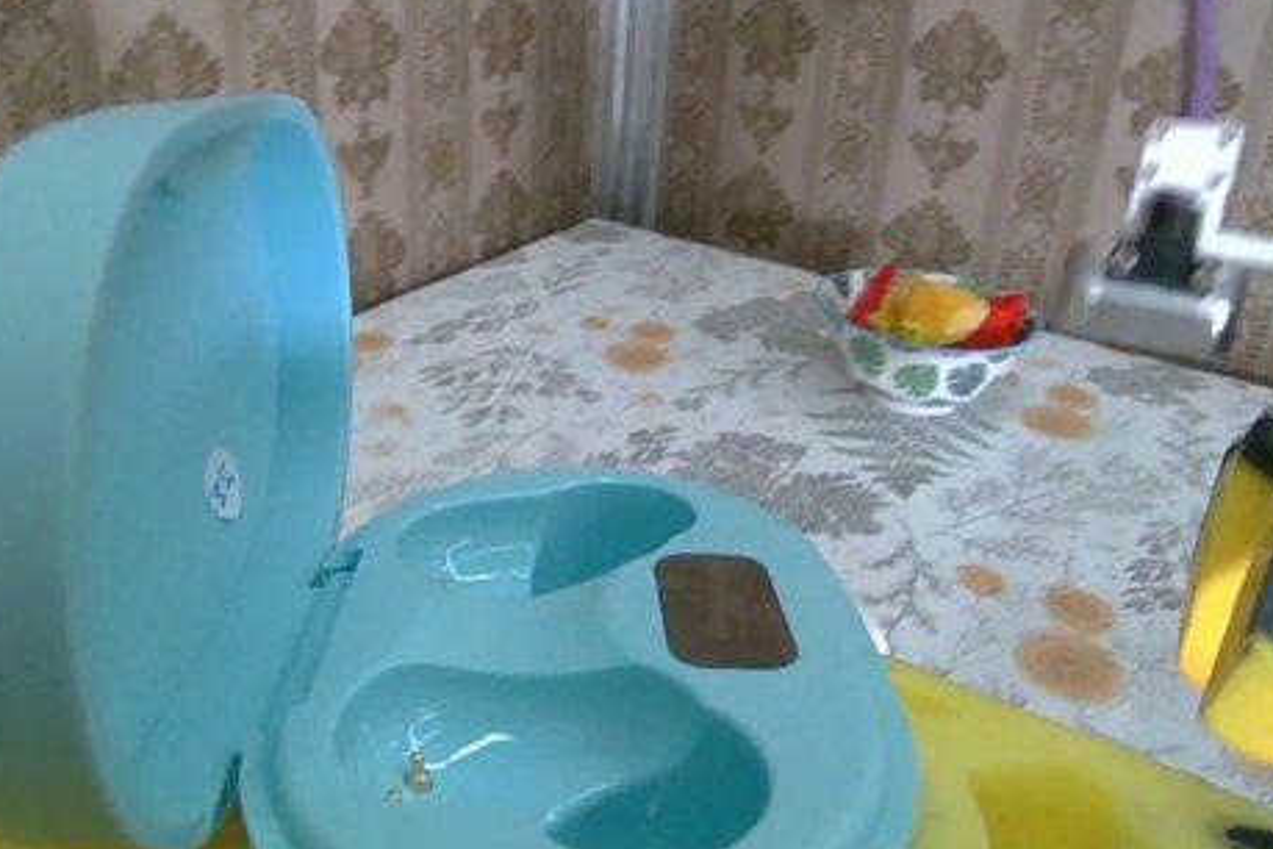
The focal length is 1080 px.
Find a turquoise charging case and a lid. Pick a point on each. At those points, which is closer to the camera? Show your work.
Turquoise charging case: pixel (567, 722), depth: about 6.8 cm
Lid: pixel (54, 348), depth: about 4.5 cm
Compare the depths: 4.5 < 6.8
Answer: lid
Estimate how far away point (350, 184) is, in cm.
68.6
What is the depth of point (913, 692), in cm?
7.7
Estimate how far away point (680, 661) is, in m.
0.068
